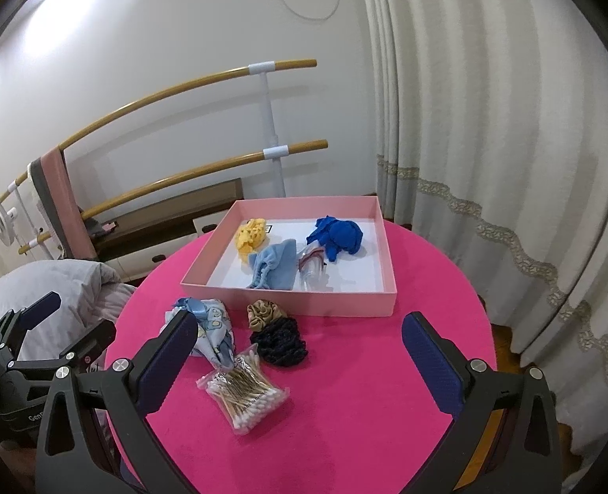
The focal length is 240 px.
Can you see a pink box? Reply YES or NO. YES.
